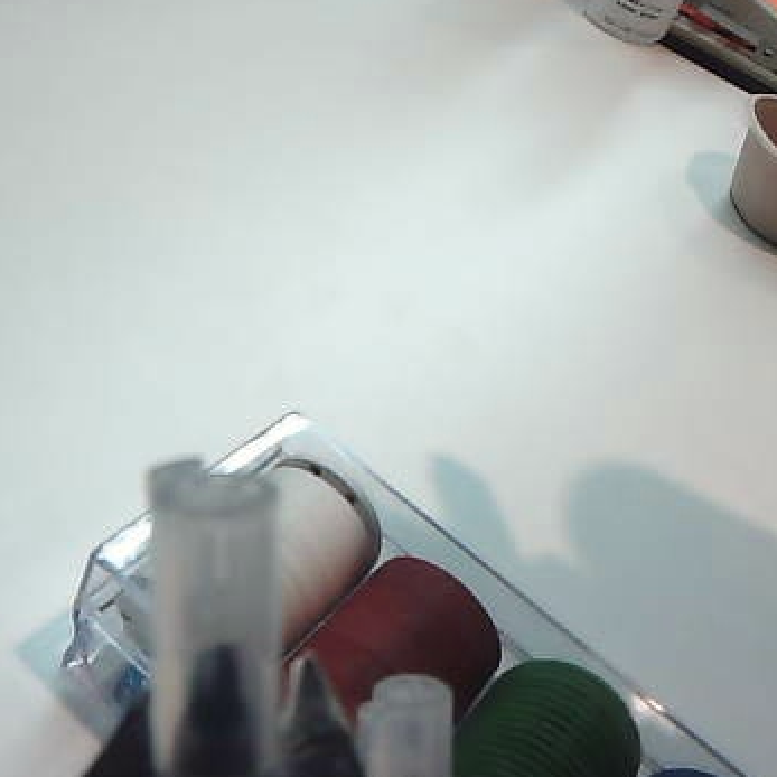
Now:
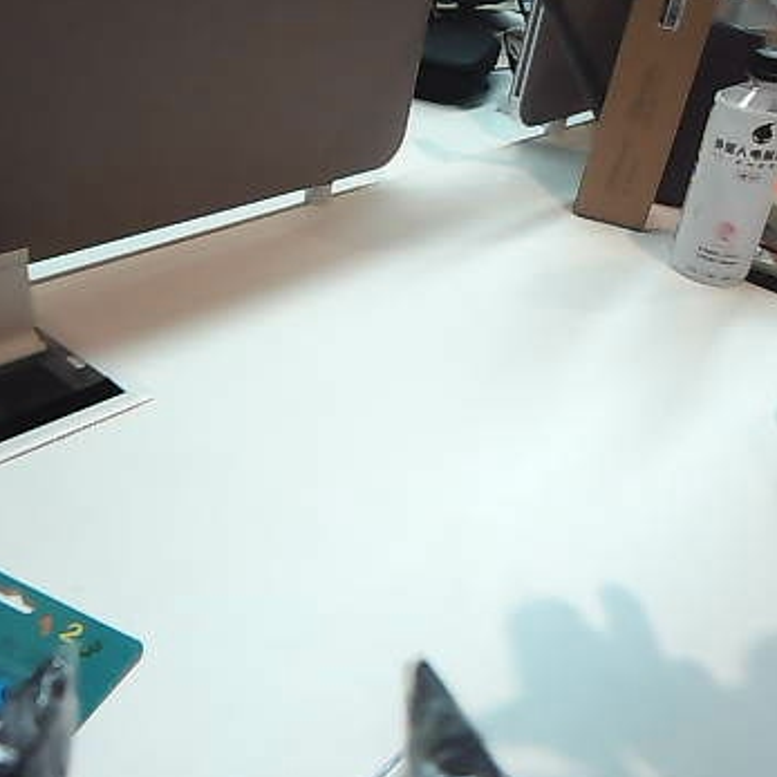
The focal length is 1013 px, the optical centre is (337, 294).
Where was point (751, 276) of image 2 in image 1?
[666, 39]
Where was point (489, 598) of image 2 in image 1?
[361, 308]
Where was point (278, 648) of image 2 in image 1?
[88, 330]
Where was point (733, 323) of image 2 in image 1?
[645, 81]
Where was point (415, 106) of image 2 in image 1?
out of view
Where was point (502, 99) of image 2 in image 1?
out of view
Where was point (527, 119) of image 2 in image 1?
out of view
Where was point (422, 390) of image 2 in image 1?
[298, 85]
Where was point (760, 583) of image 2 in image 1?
[664, 329]
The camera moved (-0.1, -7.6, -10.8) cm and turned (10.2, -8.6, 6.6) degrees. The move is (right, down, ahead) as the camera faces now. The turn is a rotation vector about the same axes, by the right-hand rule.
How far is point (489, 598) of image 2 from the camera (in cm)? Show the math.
In image 1: (361, 308)
Lens distortion: small
With the camera's turn undone = (361, 308) rotated by (-10.2, 8.6, -6.6) degrees = (529, 480)
Parallax in y = 480 - 598 = -118 px
Pixels from centre = 480 - 294 = 186 px
Depth = (focal length · move down - pixels from centre · move ahead) / parallax = (1013 · (-7.6) - 186 · (-10.8)) / (-118) = (-7698.8 - (-2008.8)) / (-118) = -5690 / (-118) = 48.2 cm
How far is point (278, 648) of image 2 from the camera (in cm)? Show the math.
In image 1: (88, 330)
Lens distortion: small
With the camera's turn undone = (88, 330) rotated by (-10.2, 8.6, -6.6) degrees = (257, 530)
Parallax in y = 530 - 648 = -118 px
Pixels from centre = 530 - 294 = 236 px
Depth = (focal length · move down - pixels from centre · move ahead) / parallax = (1013 · (-7.6) - 236 · (-10.8)) / (-118) = (-7698.8 - (-2548.8)) / (-118) = -5150 / (-118) = 43.6 cm
